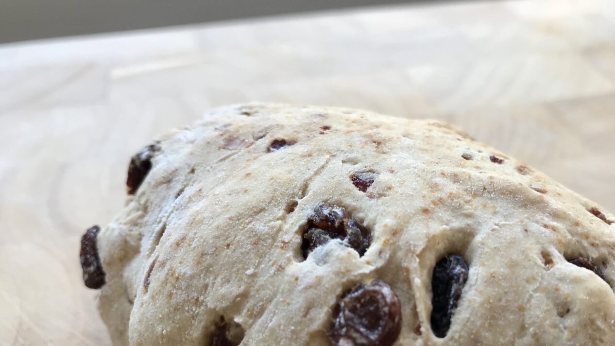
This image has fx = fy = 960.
Camera distance of the raisin at pixel <447, 291>, in centimetres? Reply in plain English.
Answer: The depth is 15.0 cm.
Using depth, how far is the raisin at pixel <447, 291> from the raisin bread roll at pixel <395, 323>, in centimetres? Reply in plain English.
Answer: They're about 1.2 cm apart.
Guess how far the raisin bread roll at pixel <395, 323> is from the lens. In centimetres, please. Reply in plain English.
Answer: 14.3 cm from the camera.
how far between pixel <248, 219> and pixel <552, 344>
In centimetres, please. Reply in plain English.
Answer: Around 5.3 cm.
